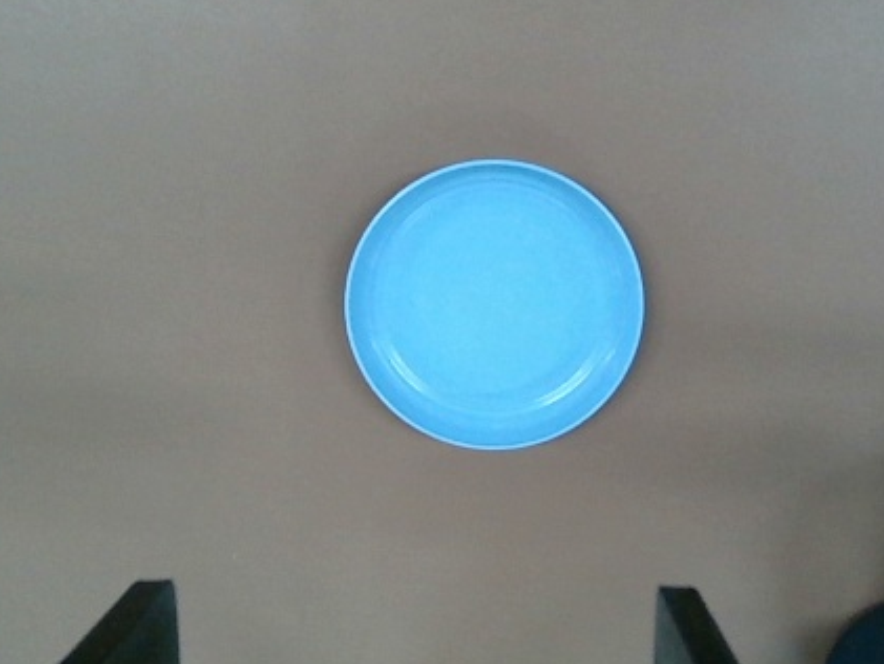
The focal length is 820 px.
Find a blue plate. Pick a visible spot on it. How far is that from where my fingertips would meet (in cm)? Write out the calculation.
Where the fingertips would meet: pixel (424, 606), depth ≈ 16.4 cm
Blue plate: pixel (494, 284), depth ≈ 56.0 cm
Forward = object depth − fingertip depth = 56.0 − 16.4 = 39.6 cm
Right of the fingertips ≈ 2.2 cm
Down from the fingertips ≈ -7.7 cm
Total distance = √(forward² + right² + down²) = √(39.6² + 2.2² + (-7.7)²) = 40.4 cm
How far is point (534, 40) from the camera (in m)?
0.525
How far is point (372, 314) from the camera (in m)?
0.562
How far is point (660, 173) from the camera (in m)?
0.544
